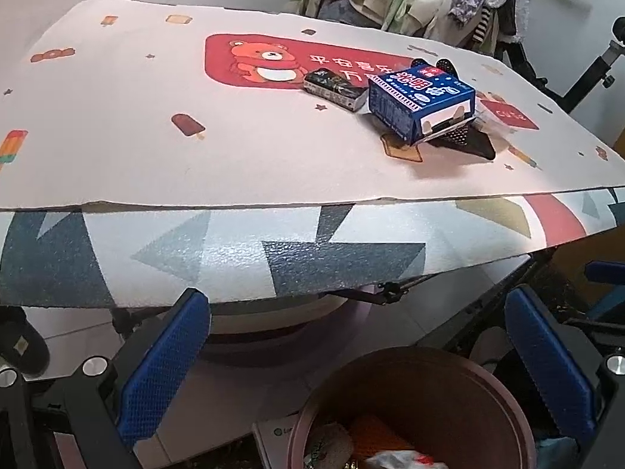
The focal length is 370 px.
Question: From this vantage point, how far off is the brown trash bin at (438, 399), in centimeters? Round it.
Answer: 39cm.

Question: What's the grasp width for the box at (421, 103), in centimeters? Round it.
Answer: 10cm.

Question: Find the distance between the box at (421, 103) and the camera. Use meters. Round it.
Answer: 0.33m.

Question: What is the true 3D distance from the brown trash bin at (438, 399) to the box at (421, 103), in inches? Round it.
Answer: 14in.

